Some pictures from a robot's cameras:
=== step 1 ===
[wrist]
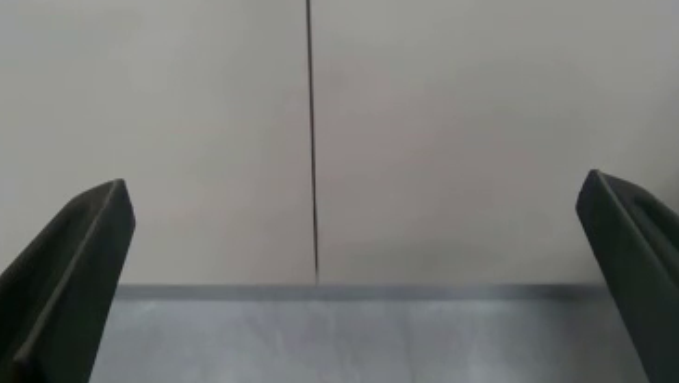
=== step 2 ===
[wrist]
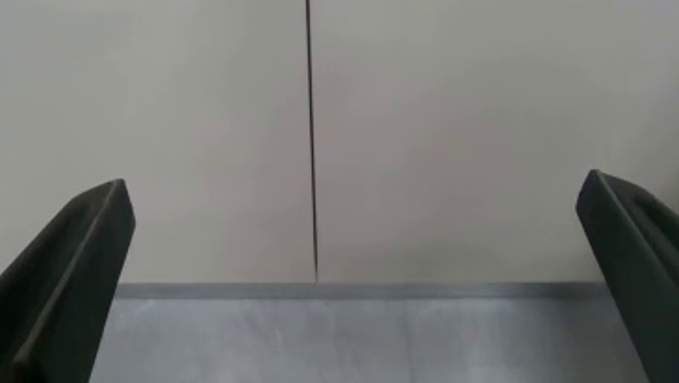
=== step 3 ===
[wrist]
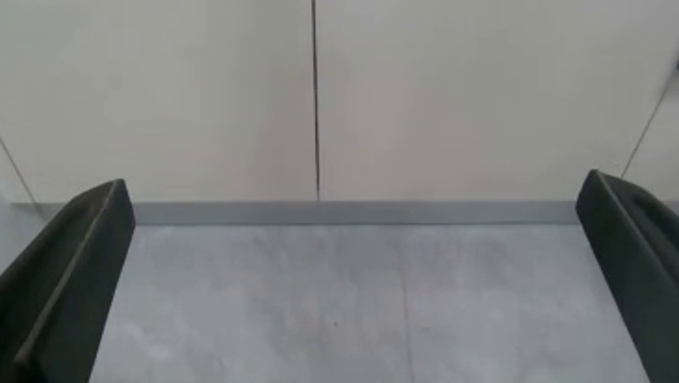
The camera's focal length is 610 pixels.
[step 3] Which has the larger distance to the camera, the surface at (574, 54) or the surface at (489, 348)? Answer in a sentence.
That would be the surface at (489, 348).
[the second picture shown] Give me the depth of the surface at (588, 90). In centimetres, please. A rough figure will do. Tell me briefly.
56 cm from the camera.
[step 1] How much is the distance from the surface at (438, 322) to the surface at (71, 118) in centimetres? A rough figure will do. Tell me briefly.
Best guess: 58 cm.
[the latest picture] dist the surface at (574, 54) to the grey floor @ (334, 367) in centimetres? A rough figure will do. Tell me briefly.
Around 50 cm.
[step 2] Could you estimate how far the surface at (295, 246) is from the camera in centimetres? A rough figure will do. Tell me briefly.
Around 72 cm.
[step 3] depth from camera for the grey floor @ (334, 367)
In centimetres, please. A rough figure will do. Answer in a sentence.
It's about 84 cm away.
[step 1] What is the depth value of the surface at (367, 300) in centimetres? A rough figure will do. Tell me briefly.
92 cm, roughly.
